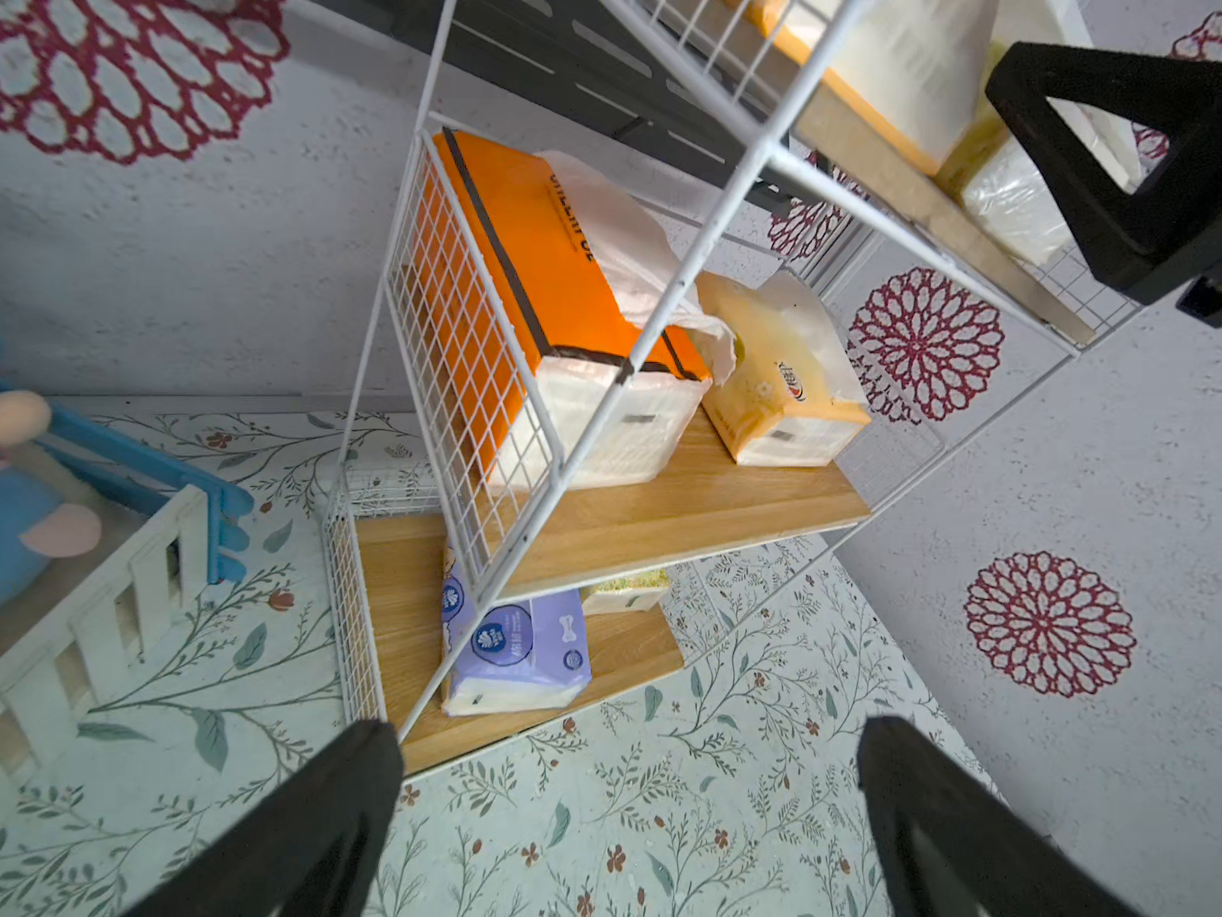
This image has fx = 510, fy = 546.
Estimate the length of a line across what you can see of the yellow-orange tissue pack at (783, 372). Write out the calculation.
True size ≈ 14.1 cm
Opposite edges: (778, 272), (789, 466)
Size in the image = √((789 - 778)² + (466 - 272)²) = 194 px
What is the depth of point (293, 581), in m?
0.388
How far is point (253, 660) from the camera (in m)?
0.343
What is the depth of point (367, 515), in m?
0.441
